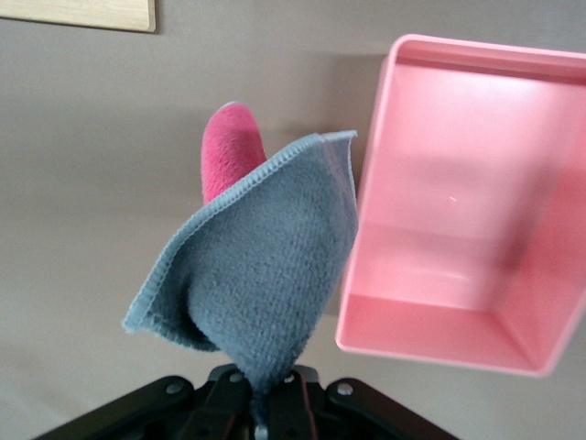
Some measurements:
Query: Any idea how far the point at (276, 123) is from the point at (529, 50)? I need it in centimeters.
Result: 24.5
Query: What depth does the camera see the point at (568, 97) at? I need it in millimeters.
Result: 374
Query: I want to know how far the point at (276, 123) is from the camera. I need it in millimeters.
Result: 408
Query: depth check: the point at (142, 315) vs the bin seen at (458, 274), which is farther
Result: bin seen at (458, 274)
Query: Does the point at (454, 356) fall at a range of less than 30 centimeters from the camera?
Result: no
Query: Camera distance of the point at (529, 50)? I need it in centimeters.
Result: 26.9
